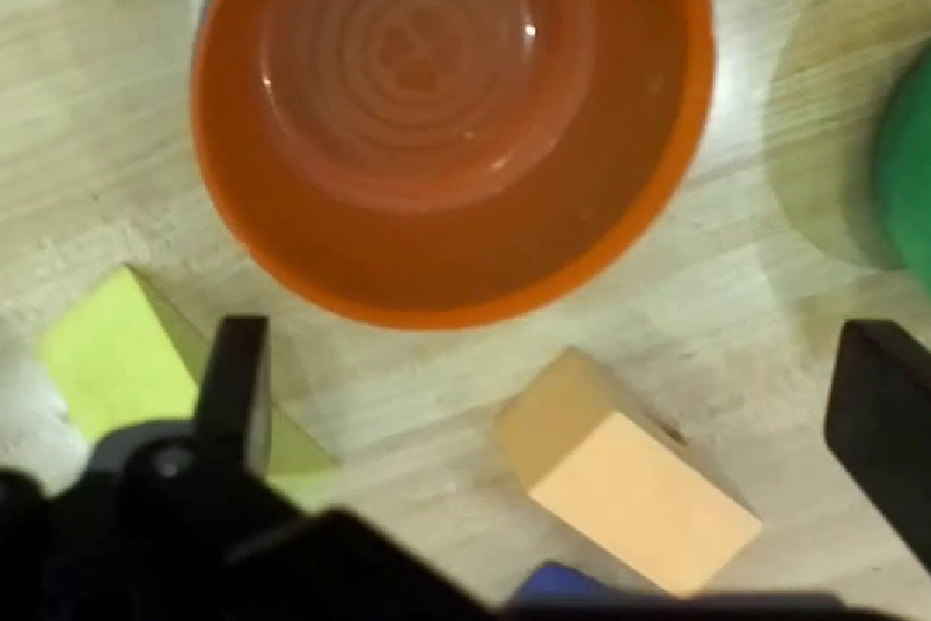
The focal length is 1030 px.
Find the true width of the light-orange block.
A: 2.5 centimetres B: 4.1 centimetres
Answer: B
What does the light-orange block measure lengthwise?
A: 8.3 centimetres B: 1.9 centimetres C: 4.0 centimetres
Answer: A
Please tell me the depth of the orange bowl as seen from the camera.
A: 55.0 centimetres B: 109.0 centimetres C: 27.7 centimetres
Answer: C
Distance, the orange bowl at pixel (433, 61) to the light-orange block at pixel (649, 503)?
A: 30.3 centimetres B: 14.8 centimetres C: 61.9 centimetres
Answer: B
